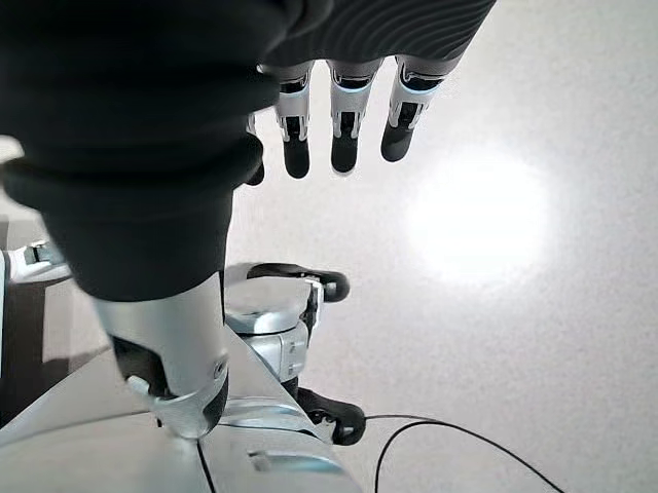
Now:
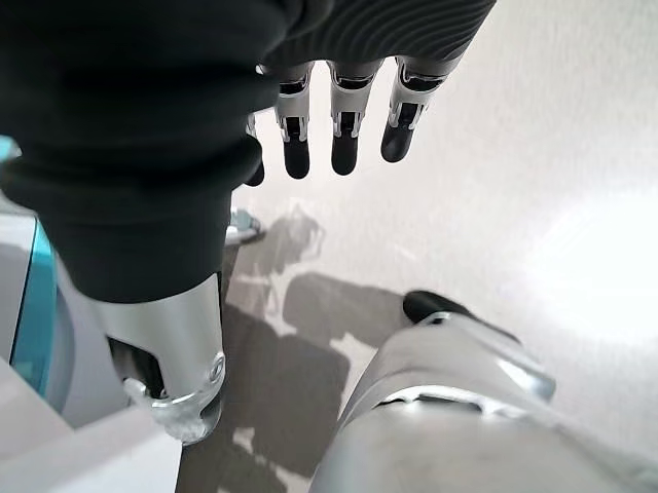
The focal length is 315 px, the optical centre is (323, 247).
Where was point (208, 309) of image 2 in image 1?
on the gripper
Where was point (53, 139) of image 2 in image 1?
on the gripper
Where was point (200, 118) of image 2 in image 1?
on the gripper
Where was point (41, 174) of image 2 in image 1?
on the gripper
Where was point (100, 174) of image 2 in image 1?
on the gripper
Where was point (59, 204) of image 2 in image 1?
on the gripper
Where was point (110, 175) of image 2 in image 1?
on the gripper
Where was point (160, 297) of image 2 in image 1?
on the gripper
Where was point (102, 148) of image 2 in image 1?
on the gripper
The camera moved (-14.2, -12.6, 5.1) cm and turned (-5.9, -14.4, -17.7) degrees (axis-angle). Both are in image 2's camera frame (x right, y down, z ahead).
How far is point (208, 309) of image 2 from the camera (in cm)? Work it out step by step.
Same point in image 1: it moves with the camera, so can't triangulate
Depth ≈ 7.1 cm
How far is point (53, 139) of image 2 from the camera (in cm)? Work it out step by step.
Same point in image 1: it moves with the camera, so can't triangulate
Depth ≈ 4.3 cm
